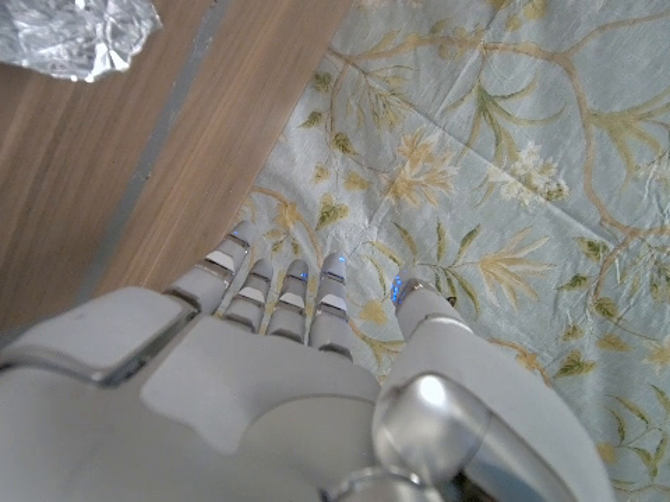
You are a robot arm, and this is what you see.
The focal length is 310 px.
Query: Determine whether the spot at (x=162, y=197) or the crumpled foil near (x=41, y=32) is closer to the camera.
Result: Going with the crumpled foil near (x=41, y=32).
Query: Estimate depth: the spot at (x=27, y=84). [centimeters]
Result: The spot at (x=27, y=84) sits about 11.7 centimeters away.
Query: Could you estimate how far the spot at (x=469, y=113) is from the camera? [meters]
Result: I'd estimate 0.422 meters.
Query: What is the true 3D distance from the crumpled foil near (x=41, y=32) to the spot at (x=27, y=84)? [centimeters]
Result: Somewhere around 3.7 centimeters.
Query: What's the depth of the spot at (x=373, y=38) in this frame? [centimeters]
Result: 42.2 centimeters.
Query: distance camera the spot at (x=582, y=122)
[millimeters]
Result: About 412 millimeters from the camera.
